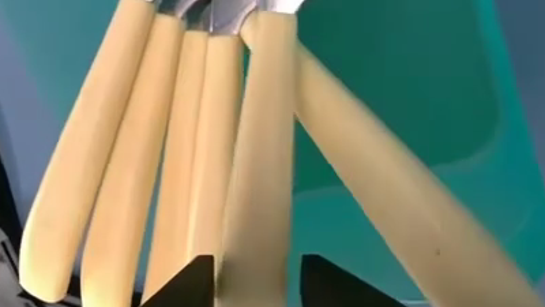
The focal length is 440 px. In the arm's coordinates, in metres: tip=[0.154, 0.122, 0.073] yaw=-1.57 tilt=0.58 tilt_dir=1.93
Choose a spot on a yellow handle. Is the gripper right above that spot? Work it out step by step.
Yellow handle: pixel (245, 292)
Where the gripper would land: (256, 273)
Offset right in the image: about 0.004 m
Offset up in the image: about 0.005 m, after correcting for the viewing angle (in raw pixels, the point is below the landing spot)
Image right, in the arm's axes = (cos(yaw), sin(yaw)) = (cos(-1.57), sin(-1.57)) = (0.001, -1.000)
Image up, in the arm's axes = (-sin(yaw), cos(yaw)) = (1.000, 0.001)
Move = offset right * image right + offset up * image up = 0.004 * (0.001, -1.000) + 0.005 * (1.000, 0.001) = (0.005, -0.004) m
Goal = tip + move = (0.154, 0.122) + (0.005, -0.004) = (0.159, 0.118) m
Length of the move = sqrt(0.005^2 + (-0.004)^2) = 0.006 m
Lined up (within 0.02 m)? 0.006 < 0.02, so yes
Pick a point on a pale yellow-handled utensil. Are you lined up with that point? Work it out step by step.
Pale yellow-handled utensil: pixel (252, 220)
Where the gripper would land: (256, 273)
Offset right in the image: about 0.000 m
Offset up in the image: about 0.017 m
Image right, in the arm's axes = (cos(yaw), sin(yaw)) = (cos(-1.57), sin(-1.57)) = (0.001, -1.000)
Image up, in the arm's axes = (-sin(yaw), cos(yaw)) = (1.000, 0.001)
Move = offset right * image right + offset up * image up = 0.000 * (0.001, -1.000) + 0.017 * (1.000, 0.001) = (0.017, 0.000) m
Goal = tip + move = (0.154, 0.122) + (0.017, 0.000) = (0.171, 0.122) m
Length of the move = sqrt(0.017^2 + 0.000^2) = 0.017 m
Lined up (within 0.02 m)? 0.017 < 0.02, so yes
